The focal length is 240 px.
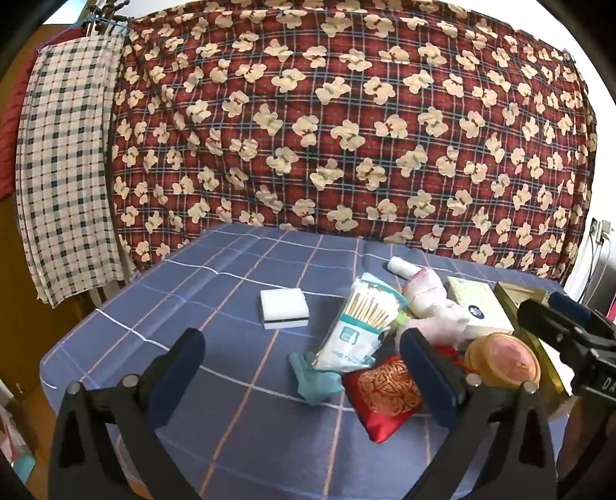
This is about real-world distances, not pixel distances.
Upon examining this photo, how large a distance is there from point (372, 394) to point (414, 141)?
0.506m

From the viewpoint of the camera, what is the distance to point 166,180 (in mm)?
624

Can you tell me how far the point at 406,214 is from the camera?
530mm

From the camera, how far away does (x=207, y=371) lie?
214 millimetres

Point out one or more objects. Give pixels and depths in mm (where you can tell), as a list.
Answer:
- pink lid (504, 364)
- teal cloth (313, 379): 199 mm
- white sponge (283, 308): 288 mm
- blue checked tablecloth (238, 423): 167 mm
- teddy-print quilt (346, 127): 458 mm
- checked cloth (65, 173)

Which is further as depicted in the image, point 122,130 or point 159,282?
point 122,130

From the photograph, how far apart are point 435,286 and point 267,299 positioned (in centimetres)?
21.8

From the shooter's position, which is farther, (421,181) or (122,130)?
(122,130)

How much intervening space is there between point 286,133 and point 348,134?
142 mm

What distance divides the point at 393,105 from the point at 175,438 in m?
0.651

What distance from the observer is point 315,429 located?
0.170m

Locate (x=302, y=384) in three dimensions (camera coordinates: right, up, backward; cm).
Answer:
(0.1, -11.0, -19.5)

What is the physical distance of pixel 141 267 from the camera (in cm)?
74.0

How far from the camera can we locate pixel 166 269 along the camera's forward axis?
38.7cm

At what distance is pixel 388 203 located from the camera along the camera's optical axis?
0.524m

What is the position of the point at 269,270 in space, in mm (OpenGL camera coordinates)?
(-57, -14, -419)

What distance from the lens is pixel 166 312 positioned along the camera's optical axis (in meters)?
0.283

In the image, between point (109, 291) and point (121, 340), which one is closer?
point (121, 340)
